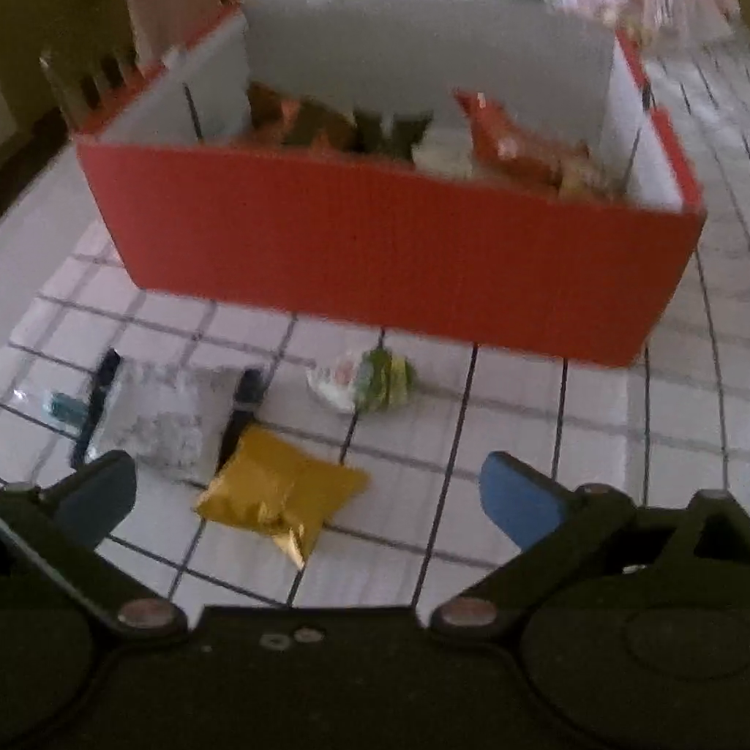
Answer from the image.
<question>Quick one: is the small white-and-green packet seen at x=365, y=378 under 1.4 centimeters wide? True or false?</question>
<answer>False</answer>
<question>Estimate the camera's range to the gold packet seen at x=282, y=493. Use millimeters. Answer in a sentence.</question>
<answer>From where the picture was taken, the gold packet seen at x=282, y=493 is about 204 millimeters away.</answer>
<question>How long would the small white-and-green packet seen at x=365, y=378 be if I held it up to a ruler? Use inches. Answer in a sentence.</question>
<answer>Measured end to end, the small white-and-green packet seen at x=365, y=378 is approximately 1.8 inches.</answer>
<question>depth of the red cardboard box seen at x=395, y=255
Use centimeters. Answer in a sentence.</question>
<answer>The red cardboard box seen at x=395, y=255 sits 22.7 centimeters from the camera.</answer>
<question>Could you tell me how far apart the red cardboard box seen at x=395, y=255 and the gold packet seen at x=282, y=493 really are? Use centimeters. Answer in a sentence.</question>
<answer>The estimated distance from the gold packet seen at x=282, y=493 to the red cardboard box seen at x=395, y=255 is 10.8 centimeters.</answer>
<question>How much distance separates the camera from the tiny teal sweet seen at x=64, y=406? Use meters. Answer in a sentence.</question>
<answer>From the lens, the tiny teal sweet seen at x=64, y=406 is about 0.245 meters away.</answer>
